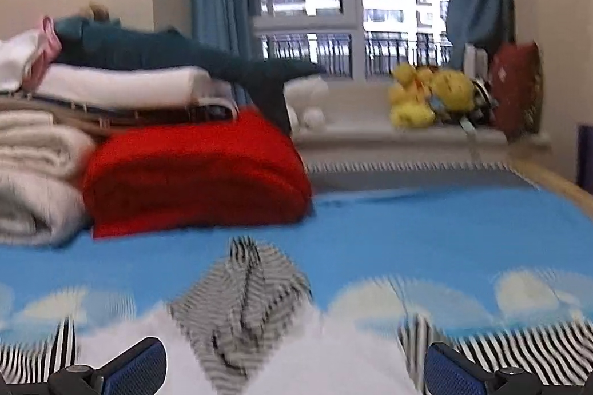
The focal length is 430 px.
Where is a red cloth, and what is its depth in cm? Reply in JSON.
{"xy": [234, 174], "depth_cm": 96.3}
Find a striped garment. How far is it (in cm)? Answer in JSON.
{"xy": [237, 313], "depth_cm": 64.9}
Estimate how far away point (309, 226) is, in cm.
103.3
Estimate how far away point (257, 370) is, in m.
0.548
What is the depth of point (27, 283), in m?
0.804
